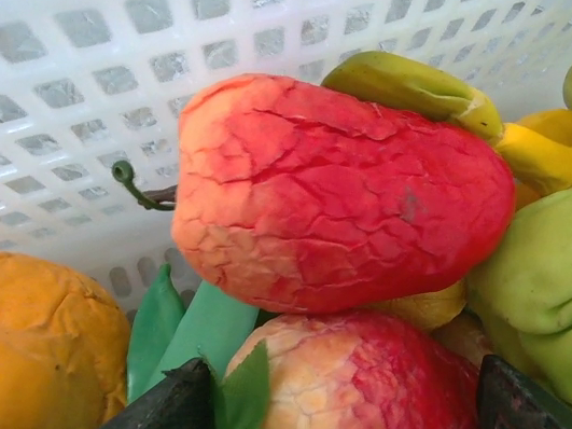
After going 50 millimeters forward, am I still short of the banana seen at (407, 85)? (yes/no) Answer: No.
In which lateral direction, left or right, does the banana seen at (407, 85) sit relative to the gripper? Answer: right
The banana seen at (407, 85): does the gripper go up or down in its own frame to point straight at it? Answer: up
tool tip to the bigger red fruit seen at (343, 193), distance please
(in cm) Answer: 4.5
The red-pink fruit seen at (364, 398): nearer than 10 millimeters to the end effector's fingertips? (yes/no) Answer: No.
